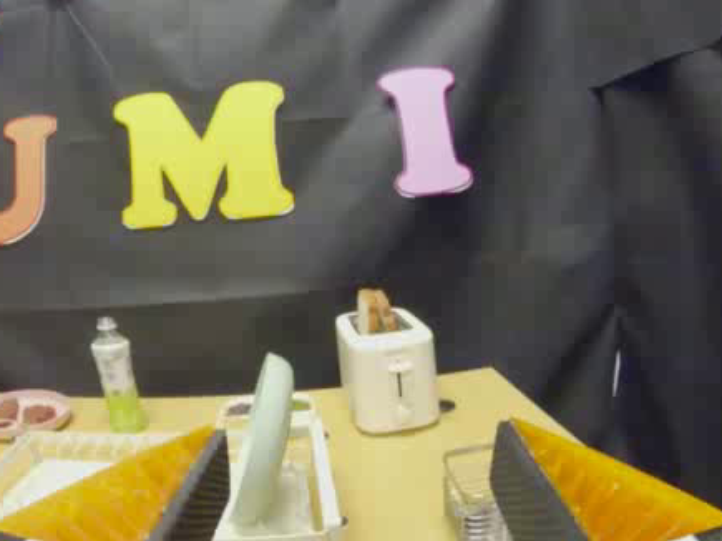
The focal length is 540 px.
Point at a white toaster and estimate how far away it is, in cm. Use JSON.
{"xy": [389, 362], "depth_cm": 72.3}
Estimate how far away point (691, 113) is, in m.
0.786
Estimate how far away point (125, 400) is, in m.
0.757
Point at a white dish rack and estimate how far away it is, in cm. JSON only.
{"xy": [292, 540], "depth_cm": 37.6}
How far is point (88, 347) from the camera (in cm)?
96.8
